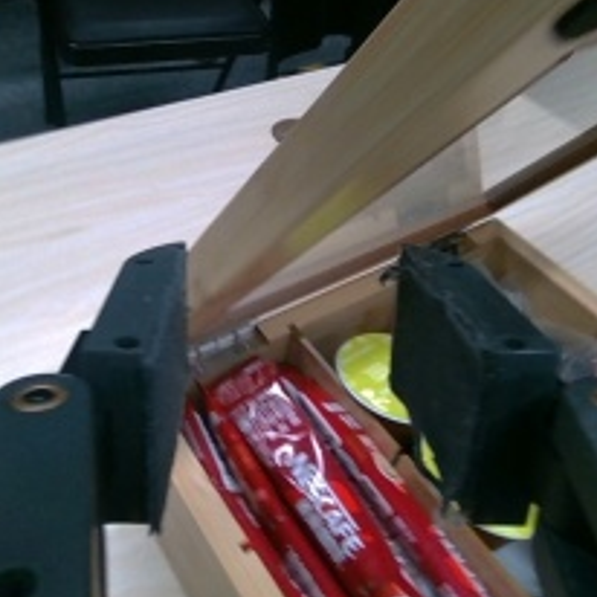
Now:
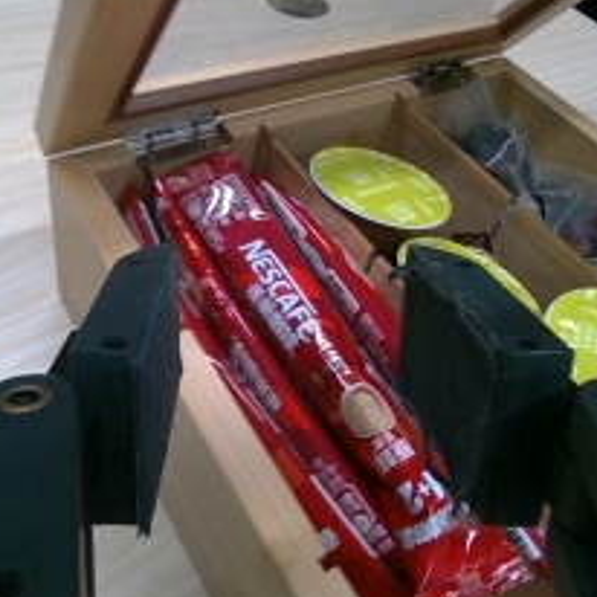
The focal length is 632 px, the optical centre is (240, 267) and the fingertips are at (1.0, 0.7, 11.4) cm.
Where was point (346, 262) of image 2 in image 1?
[376, 466]
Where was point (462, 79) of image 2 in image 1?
[460, 247]
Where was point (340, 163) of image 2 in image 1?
[362, 357]
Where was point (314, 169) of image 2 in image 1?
[340, 367]
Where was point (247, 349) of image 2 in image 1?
[301, 558]
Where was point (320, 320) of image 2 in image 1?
[362, 535]
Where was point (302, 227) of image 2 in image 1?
[337, 435]
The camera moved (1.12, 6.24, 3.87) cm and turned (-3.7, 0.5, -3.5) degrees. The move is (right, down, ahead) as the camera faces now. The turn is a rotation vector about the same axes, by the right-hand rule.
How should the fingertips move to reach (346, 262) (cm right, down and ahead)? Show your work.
Same point in image 1: (376, 466)
Lens distortion: small
With the camera's turn undone = (376, 466) rotated by (3.7, -0.5, 3.5) degrees = (357, 429)
Disparity in y = 429 − 262 = 167 px
Pixels from centre = 429 − 267 = 162 px
Depth = (focal length × move down − pixels from centre × move ahead) / disparity = (632 × 6.24 − 162 × 3.87) / 167 = (3943.68 − 626.94) / 167 = 3316.74 / 167 = 19.9 cm
Right of the camera = (x − centre x) × depth / focal length = (346 − 240) × 19.9 / 632 = 3.3 cm
Down from the camera = (y − centre y) × depth / focal length = (262 − 267) × 19.9 / 632 = -0.2 cm
From the fingertips = (right, down, depth) − fingertips = (3.3, -0.2, 19.9) − (1.0, 0.7, 11.4) = (2.3, -0.9, 8.5) cm
Would closing now pinch that exact spot? no
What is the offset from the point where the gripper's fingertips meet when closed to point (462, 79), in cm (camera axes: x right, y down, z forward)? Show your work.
Same point in image 1: (460, 247)
Lens distortion: small
With the camera's turn undone = (460, 247) rotated by (3.7, -0.5, 3.5) degrees = (457, 219)
Disparity in y = 219 − 79 = 140 px
Pixels from centre = 219 − 267 = -48 px
Depth = (focal length × move down − pixels from centre × move ahead) / disparity = (632 × 6.24 − (-48) × 3.87) / 140 = (3943.68 − (-185.76)) / 140 = 4129.44 / 140 = 29.5 cm
Right of the camera = (x − centre x) × depth / focal length = (462 − 240) × 29.5 / 632 = 10.4 cm
Down from the camera = (y − centre y) × depth / focal length = (79 − 267) × 29.5 / 632 = -8.8 cm
From the fingertips = (right, down, depth) − fingertips = (10.4, -8.8, 29.5) − (1.0, 0.7, 11.4) = (9.4, -9.5, 18.1) cm
Would closing now pinch that exact spot? no
